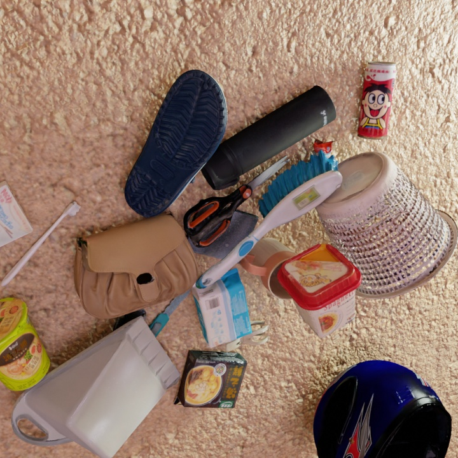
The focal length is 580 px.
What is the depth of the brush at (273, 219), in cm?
100.6
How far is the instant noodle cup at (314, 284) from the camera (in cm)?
98.9
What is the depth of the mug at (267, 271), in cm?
105.7
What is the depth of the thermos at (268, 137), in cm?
99.6
